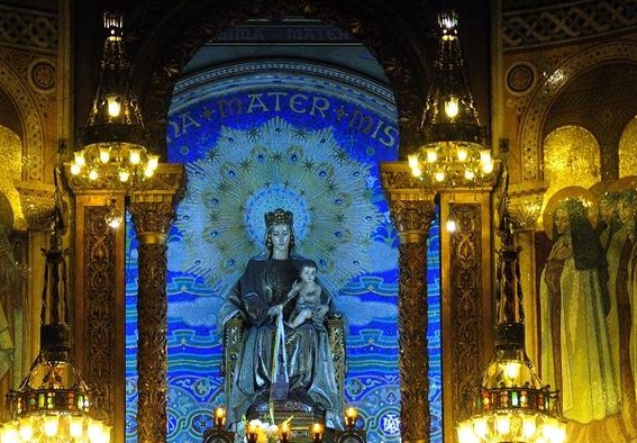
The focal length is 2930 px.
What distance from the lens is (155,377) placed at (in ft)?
92.4

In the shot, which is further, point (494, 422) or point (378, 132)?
point (378, 132)

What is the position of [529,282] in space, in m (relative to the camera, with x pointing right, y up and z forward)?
(2.06, -0.60, 28.59)

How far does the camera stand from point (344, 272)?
103ft

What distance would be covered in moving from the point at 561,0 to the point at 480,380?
394 cm

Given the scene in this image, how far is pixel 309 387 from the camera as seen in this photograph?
1149 inches

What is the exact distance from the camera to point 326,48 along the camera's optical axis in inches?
1248

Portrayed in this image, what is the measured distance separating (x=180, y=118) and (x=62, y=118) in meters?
3.18

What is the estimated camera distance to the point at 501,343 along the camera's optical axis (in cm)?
2695

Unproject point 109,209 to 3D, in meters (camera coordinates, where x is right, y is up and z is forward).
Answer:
(-2.01, 0.11, 28.21)

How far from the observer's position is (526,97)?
28.8m

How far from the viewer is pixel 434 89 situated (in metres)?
28.2

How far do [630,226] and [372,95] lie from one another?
14.5ft

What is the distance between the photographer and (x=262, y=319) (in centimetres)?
2964

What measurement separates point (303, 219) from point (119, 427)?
451cm

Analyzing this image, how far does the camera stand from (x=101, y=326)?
27994 mm

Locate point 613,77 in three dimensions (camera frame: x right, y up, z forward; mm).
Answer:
(2873, 1404, 28596)

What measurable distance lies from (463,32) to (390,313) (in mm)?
3790

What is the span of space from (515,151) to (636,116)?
1.23m
